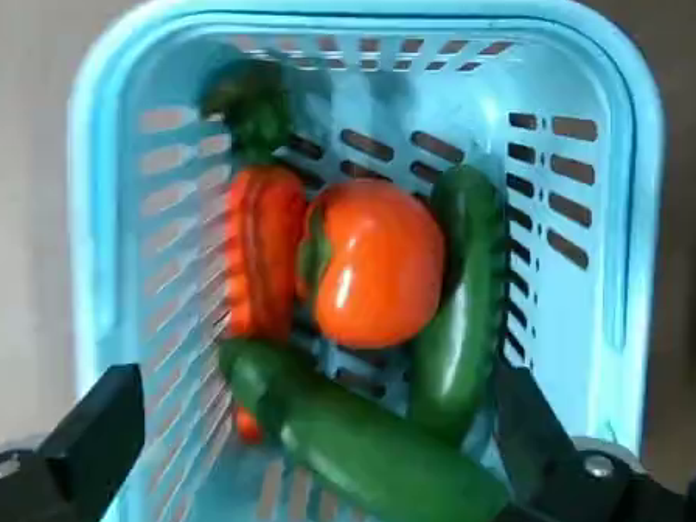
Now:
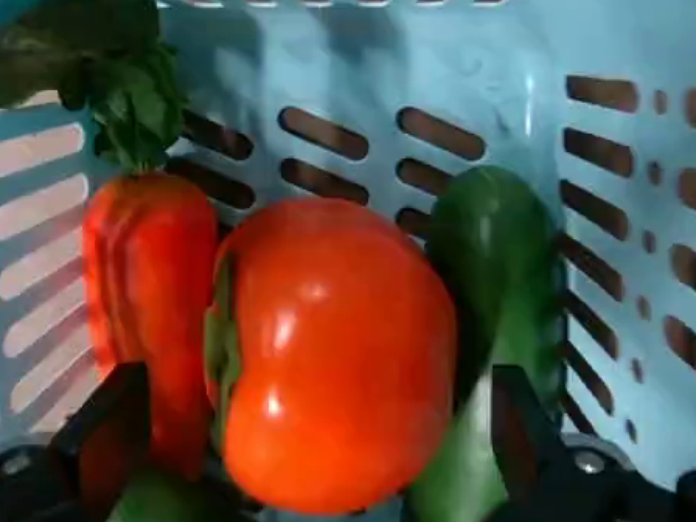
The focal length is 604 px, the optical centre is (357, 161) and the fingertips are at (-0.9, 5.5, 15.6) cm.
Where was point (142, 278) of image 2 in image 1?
[268, 221]
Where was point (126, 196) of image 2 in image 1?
[256, 176]
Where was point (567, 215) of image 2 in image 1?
[509, 192]
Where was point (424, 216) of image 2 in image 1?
[426, 196]
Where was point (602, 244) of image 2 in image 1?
[523, 203]
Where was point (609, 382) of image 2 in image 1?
[527, 278]
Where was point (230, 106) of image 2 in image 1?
[311, 128]
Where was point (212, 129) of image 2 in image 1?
[298, 141]
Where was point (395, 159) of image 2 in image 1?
[409, 162]
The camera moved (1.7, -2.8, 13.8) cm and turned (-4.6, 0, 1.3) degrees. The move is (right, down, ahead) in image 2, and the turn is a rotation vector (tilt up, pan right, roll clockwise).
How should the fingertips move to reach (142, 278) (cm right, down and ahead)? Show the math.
Match in image 1: (268, 221)
Lens distortion: small
With the camera's turn undone = (268, 221) rotated by (4.6, 0, -1.3) degrees = (269, 174)
Parallax in x = 269 - 142 = 127 px
Pixels from centre = 269 - 357 = -88 px
Depth = (focal length * move right - pixels from centre * move ahead) / parallax = (604 * 1.7 - (-88) * 13.8) / 127 = (1026.8 - (-1214.4)) / 127 = 2241.2 / 127 = 17.6 cm
Right of the camera = (x - centre x) * depth / focal length = (142 - 357) * 17.6 / 604 = -6.3 cm
Down from the camera = (y - centre y) * depth / focal length = (278 - 161) * 17.6 / 604 = 3.4 cm
Offset = (right, down, depth) - fingertips = (-6.3, 3.4, 17.6) - (-0.9, 5.5, 15.6) = (-5.4, -2.1, 2.0) cm
Would the fingertips close on that exact spot? no
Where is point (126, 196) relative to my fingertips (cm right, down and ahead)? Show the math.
Match in image 1: (256, 176)
Lens distortion: small
With the camera's turn undone = (256, 176) rotated by (4.6, 0, -1.3) degrees = (256, 130)
Parallax in x = 256 - 126 = 130 px
Pixels from centre = 256 - 357 = -101 px
Depth = (focal length * move right - pixels from centre * move ahead) / parallax = (604 * 1.7 - (-101) * 13.8) / 130 = (1026.8 - (-1393.8)) / 130 = 2420.6 / 130 = 18.6 cm
Right of the camera = (x - centre x) * depth / focal length = (126 - 357) * 18.6 / 604 = -7.1 cm
Down from the camera = (y - centre y) * depth / focal length = (196 - 161) * 18.6 / 604 = 1.1 cm
Offset = (right, down, depth) - fingertips = (-7.1, 1.1, 18.6) - (-0.9, 5.5, 15.6) = (-6.2, -4.4, 3.0) cm
Would the fingertips close on that exact spot? no
